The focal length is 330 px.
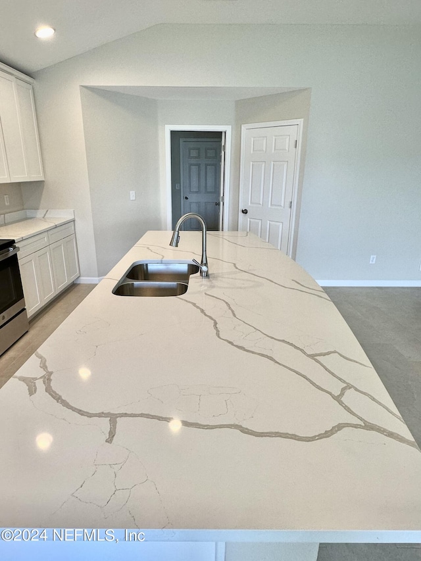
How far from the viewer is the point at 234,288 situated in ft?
5.48

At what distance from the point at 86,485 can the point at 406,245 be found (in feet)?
15.2

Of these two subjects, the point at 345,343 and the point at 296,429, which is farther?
the point at 345,343

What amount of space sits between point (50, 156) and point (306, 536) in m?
4.33

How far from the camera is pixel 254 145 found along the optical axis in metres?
4.42

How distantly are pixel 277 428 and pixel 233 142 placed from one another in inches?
177

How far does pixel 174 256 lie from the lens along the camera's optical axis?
222 cm

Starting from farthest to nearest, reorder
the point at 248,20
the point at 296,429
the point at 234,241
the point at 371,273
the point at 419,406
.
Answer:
the point at 371,273, the point at 248,20, the point at 234,241, the point at 419,406, the point at 296,429

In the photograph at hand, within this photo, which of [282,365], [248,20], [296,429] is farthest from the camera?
[248,20]

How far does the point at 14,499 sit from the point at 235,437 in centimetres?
45

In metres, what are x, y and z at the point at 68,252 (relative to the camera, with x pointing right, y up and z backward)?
(-1.69, 0.34, -3.99)

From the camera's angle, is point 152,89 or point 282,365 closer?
point 282,365

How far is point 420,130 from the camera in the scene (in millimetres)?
3865

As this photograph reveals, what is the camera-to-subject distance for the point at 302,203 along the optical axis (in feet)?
13.4

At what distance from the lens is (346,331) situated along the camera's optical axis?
1.29m

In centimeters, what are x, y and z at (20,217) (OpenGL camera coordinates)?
(-225, 75, -395)

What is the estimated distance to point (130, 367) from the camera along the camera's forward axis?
3.29 feet

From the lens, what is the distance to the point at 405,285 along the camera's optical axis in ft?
14.5

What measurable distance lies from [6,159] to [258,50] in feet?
9.29

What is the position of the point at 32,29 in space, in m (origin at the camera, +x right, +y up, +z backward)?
(-1.52, 2.15, -2.85)

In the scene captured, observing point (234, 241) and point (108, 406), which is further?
point (234, 241)

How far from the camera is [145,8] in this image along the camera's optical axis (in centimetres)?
308

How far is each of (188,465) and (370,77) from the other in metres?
4.39
